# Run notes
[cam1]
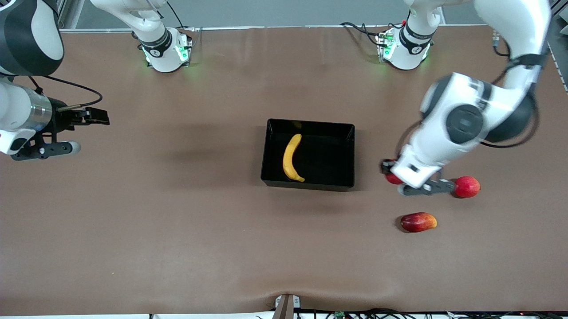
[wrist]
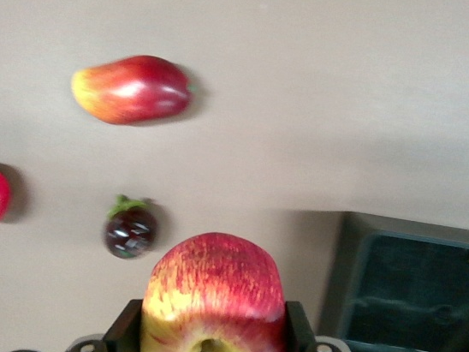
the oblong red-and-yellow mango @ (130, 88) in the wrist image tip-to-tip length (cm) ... 11.3
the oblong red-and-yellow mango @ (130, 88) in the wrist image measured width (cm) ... 6.1
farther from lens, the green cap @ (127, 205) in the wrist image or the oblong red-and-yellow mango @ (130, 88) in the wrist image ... green cap
